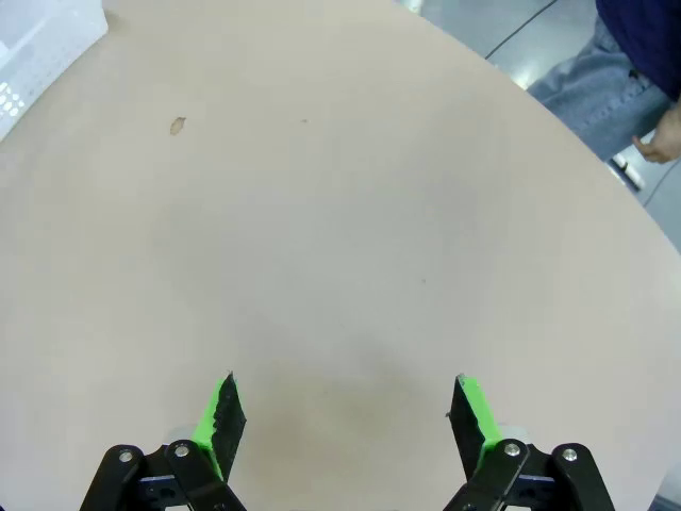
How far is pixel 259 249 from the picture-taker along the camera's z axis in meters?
0.251

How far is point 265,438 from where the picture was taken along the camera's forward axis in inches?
9.08

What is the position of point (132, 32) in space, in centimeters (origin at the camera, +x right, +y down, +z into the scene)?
(-19.1, -21.1, 26.4)

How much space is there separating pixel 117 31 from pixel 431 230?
1.082 feet

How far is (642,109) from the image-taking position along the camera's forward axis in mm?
482

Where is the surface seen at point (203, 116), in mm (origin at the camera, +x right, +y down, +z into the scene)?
(-105, -113, 261)

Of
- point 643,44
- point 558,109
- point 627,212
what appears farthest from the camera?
point 558,109

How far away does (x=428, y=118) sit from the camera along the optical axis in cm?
29.0

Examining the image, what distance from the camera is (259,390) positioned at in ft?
0.773

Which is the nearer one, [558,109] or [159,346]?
[159,346]

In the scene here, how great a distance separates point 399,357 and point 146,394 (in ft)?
0.565

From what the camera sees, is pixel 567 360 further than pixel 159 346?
Yes

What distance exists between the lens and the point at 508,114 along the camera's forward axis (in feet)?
1.002

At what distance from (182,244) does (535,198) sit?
277 millimetres

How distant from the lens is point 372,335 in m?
0.253

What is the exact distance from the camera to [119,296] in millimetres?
230

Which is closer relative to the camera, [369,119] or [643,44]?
[369,119]

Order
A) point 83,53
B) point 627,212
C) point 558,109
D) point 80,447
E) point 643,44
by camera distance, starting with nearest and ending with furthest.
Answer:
point 80,447
point 83,53
point 627,212
point 643,44
point 558,109

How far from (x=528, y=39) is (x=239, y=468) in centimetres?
180.6

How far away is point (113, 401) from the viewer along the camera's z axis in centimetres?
21.7

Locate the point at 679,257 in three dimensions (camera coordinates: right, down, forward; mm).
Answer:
(383, -12, 322)

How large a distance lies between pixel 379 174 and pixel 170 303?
0.171 m

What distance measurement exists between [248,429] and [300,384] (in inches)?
1.80
